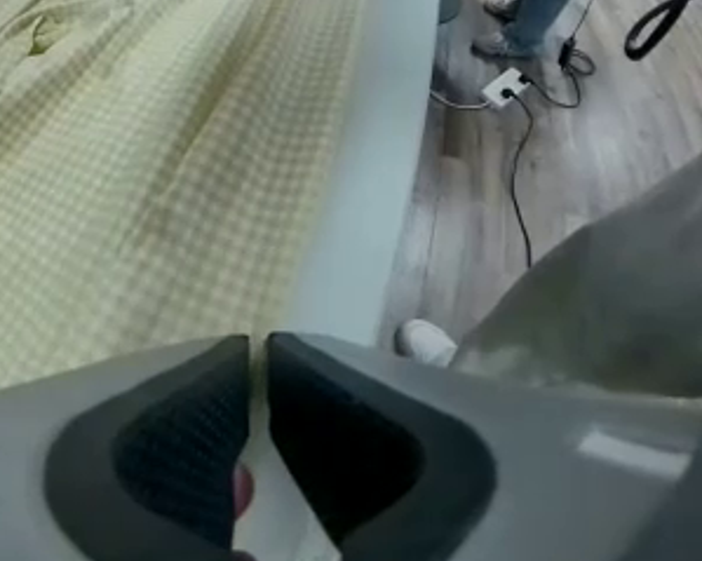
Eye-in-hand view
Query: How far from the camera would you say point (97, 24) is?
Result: 5.2 in or so.
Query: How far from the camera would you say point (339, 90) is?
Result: 5.9 in or so.
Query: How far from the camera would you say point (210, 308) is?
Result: 4.6 in or so.
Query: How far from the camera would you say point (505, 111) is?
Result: 44.0 in or so.
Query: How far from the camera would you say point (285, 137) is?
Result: 5.4 in or so.
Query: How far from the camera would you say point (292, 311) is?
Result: 4.8 in or so.
